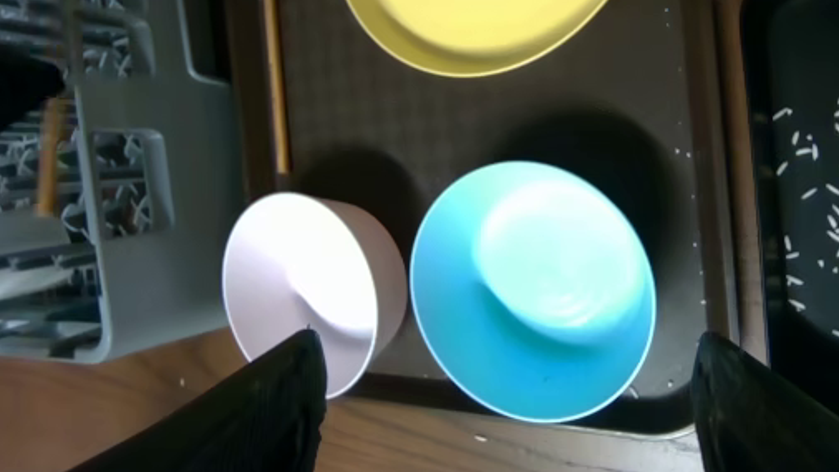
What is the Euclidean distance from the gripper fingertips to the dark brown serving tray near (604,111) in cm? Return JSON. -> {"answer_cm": 19.5}
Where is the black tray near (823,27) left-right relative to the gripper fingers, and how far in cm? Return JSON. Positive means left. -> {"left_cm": -13.6}
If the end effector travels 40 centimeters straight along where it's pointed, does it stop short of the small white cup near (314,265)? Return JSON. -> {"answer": false}
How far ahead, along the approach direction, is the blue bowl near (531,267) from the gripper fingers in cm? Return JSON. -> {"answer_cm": 16.6}
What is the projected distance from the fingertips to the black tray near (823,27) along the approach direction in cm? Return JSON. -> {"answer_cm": 16.4}
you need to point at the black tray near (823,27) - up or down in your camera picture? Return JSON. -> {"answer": "up"}
